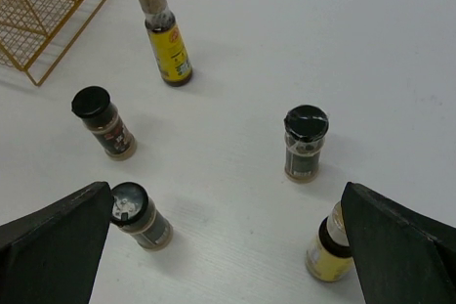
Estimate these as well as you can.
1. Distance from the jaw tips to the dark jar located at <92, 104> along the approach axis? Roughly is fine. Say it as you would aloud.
two hundred four millimetres
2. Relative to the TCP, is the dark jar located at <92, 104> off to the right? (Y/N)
N
